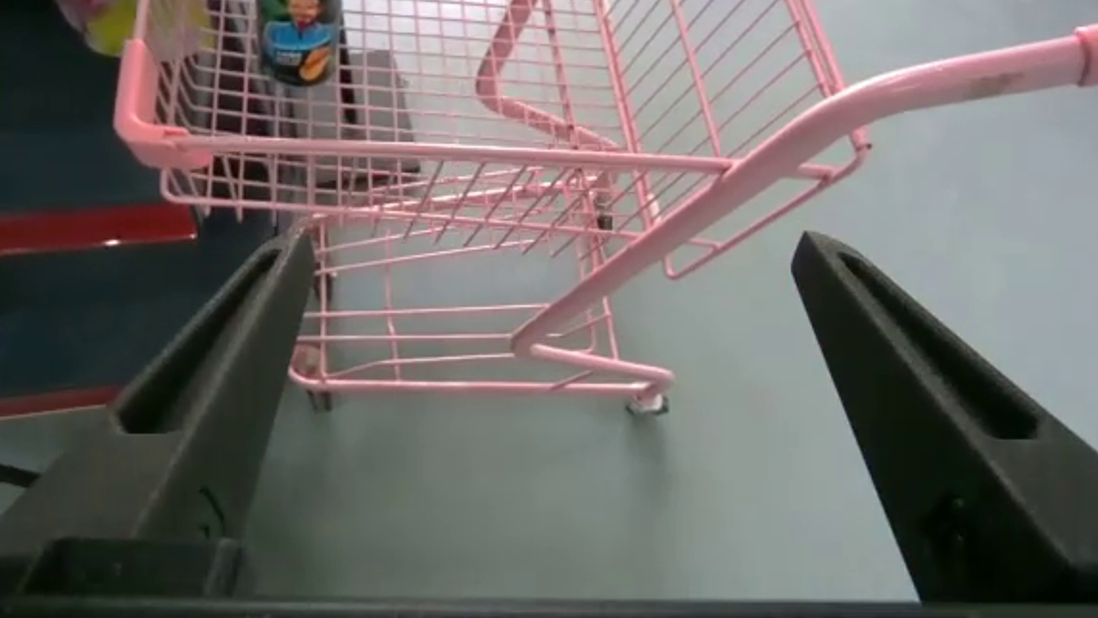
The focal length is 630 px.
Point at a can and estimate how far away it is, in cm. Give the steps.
Pixel: (302, 39)
Edge pixels: (258, 6), (338, 6)
Apparent size = 338 - 258 = 80 px
True size ≈ 5.8 cm
Depth = focal length * true size / apparent size = 630 * 5.8 / 80 = 45.7 cm
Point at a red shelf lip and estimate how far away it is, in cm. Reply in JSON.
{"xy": [54, 231], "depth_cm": 58.2}
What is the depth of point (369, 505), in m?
1.01
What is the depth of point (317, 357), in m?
0.97
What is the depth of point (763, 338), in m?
1.23
